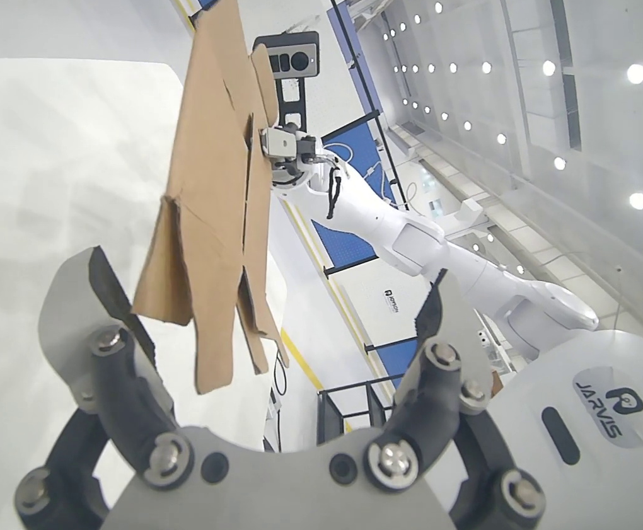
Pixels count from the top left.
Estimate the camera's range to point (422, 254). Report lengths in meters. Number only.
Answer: 0.541
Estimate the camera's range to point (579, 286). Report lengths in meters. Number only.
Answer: 4.320
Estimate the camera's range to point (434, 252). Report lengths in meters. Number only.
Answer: 0.544
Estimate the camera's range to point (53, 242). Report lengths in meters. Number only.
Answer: 0.245
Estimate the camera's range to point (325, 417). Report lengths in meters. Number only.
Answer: 2.197
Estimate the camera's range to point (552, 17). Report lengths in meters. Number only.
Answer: 3.371
